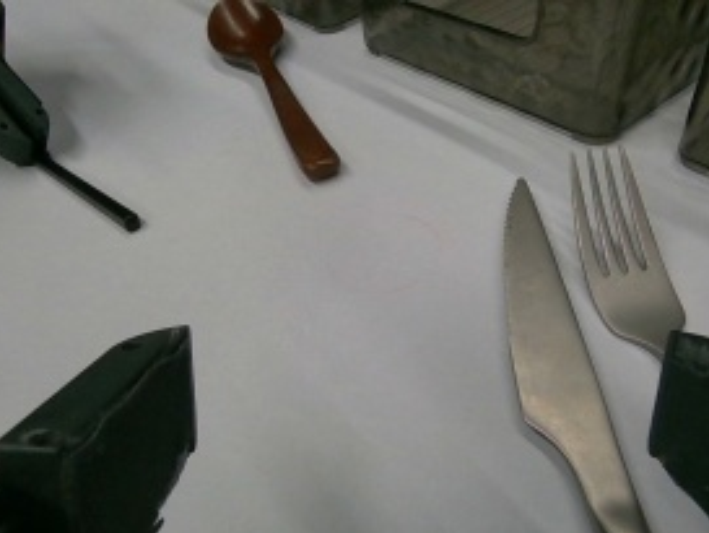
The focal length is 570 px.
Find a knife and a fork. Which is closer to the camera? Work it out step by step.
Knife: pixel (562, 378), depth ≈ 15.2 cm
Fork: pixel (624, 269), depth ≈ 17.8 cm
Comparison: 15.2 < 17.8
Closer: knife
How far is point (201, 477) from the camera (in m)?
0.145
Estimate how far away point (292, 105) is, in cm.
25.4
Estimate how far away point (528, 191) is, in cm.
20.1
